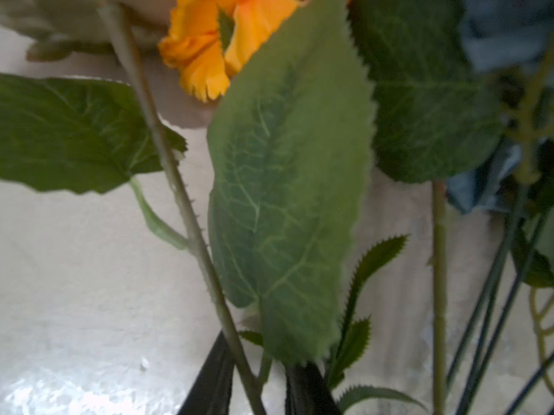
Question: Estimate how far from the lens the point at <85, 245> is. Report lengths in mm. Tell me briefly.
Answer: Approximately 102mm.

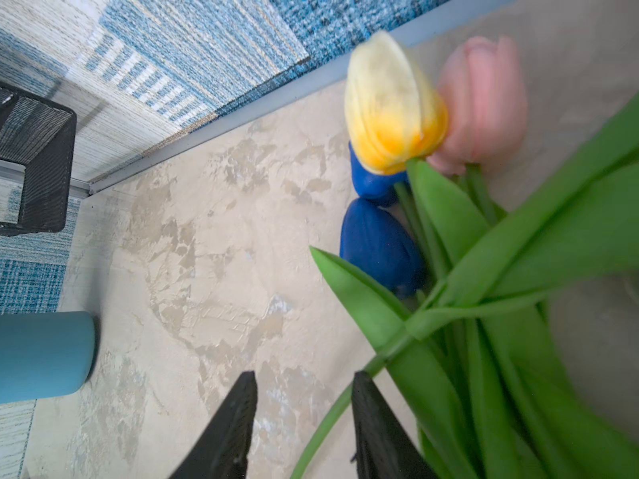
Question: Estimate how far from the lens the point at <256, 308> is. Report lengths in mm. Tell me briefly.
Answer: Approximately 188mm.

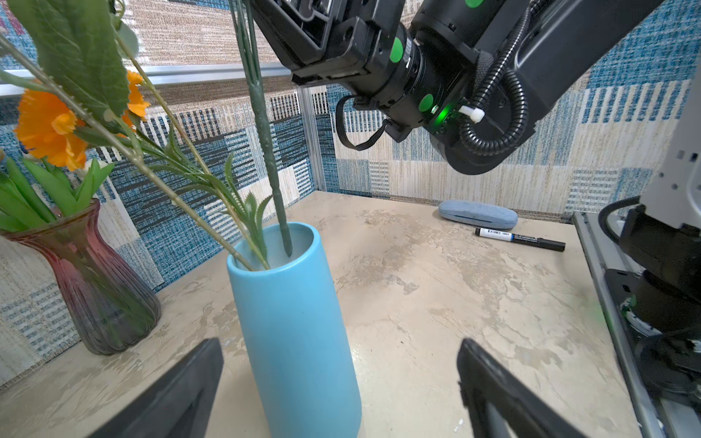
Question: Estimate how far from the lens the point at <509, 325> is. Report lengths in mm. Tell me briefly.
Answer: Approximately 343mm.

